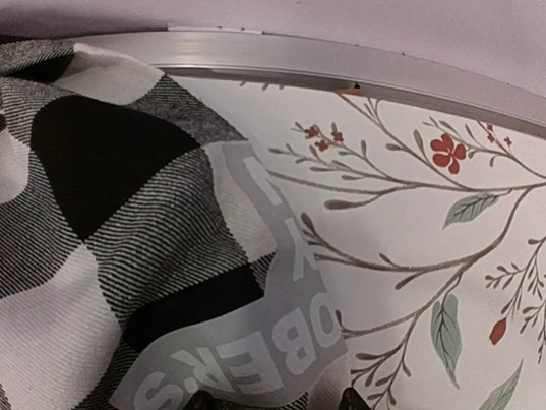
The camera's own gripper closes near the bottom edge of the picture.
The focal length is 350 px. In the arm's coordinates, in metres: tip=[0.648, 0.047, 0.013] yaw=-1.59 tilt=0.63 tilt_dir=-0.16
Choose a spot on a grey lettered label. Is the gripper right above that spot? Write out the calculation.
Grey lettered label: pixel (248, 361)
Spot straight below the gripper: (274, 404)
Gap right in the picture: about -0.007 m
Gap up in the picture: about 0.015 m
Picture right, in the arm's axes = (cos(yaw), sin(yaw)) = (cos(-1.59), sin(-1.59)) = (-0.019, -1.000)
Picture up, in the arm's axes = (-sin(yaw), cos(yaw)) = (1.000, -0.019)
Move = gap right * picture right + gap up * picture up = -0.007 * (-0.019, -1.000) + 0.015 * (1.000, -0.019) = (0.015, 0.007) m
New position = tip + move = (0.648, 0.047) + (0.015, 0.007) = (0.663, 0.054) m
Length of the move = sqrt(0.015^2 + 0.007^2) = 0.017 m
Lined up (within 0.02 m)? 0.017 < 0.02, so yes
